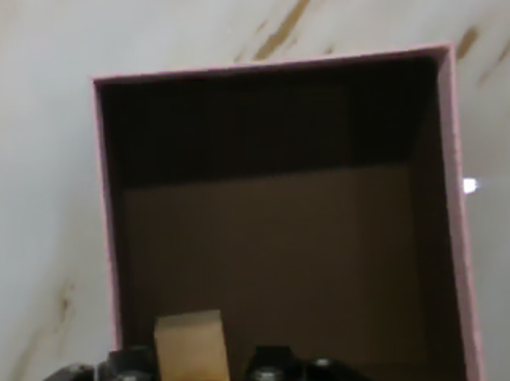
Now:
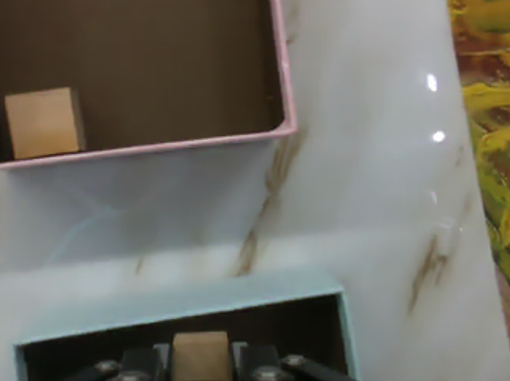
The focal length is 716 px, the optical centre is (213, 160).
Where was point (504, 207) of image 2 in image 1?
out of view
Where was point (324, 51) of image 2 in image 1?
[484, 270]
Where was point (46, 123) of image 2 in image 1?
[198, 360]
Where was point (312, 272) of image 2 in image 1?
out of view
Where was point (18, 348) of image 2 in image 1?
out of view
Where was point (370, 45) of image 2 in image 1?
out of view
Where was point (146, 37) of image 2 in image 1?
[294, 252]
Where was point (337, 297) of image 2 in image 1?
out of view
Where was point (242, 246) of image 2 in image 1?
out of view
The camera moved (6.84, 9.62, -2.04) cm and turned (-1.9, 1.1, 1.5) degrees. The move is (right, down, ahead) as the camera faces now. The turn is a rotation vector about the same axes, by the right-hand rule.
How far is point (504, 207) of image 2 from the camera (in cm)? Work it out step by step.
In image 1: out of view, so can't triangulate
Depth by eye ~ 38.0 cm
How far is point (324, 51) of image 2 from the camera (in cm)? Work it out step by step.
In image 1: (484, 270)
Lens distortion: small
Without the rotation = (484, 270) rotated by (1.9, -1.1, -1.5) degrees = (470, 238)
Parallax in y = 238 - 51 = 187 px
Pixels from centre = 238 - 160 = 78 px
Depth = (focal length * move down - pixels from centre * move ahead) / parallax = (716 * 9.62 - 78 * (-2.04)) / 187 = (6887.92 - (-159.12)) / 187 = 7047.04 / 187 = 37.7 cm
